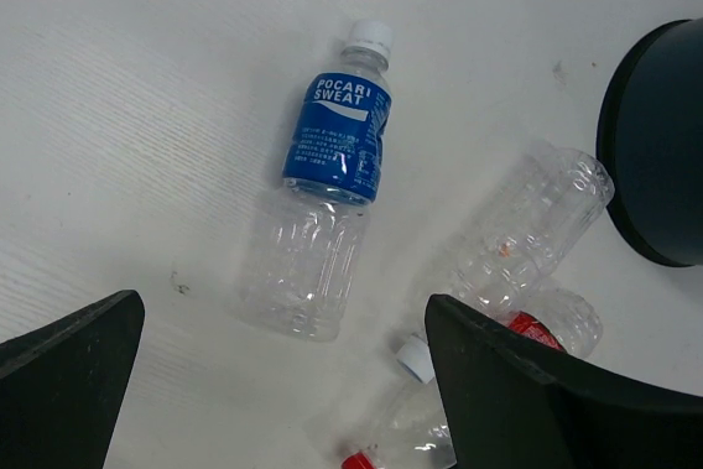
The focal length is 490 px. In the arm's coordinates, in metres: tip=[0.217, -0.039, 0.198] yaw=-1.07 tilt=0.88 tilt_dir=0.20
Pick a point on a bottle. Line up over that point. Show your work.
Bottle: at (311, 224)
Spot straight below the gripper: (200, 258)
Error right in the picture ≈ 0.078 m
Error up in the picture ≈ 0.022 m
Picture right, in the arm's axes = (cos(yaw), sin(yaw)) = (cos(-1.07), sin(-1.07)) = (0.480, -0.877)
Picture up, in the arm's axes = (-sin(yaw), cos(yaw)) = (0.877, 0.480)
Move = error right * picture right + error up * picture up = 0.078 * (0.480, -0.877) + 0.022 * (0.877, 0.480) = (0.057, -0.058) m
New position = tip + move = (0.217, -0.039) + (0.057, -0.058) = (0.274, -0.097) m
Distance to move = sqrt(0.057^2 + (-0.058)^2) = 0.081 m
Lined up before moving (within 0.02 m)? 0.081 >= 0.02, so no
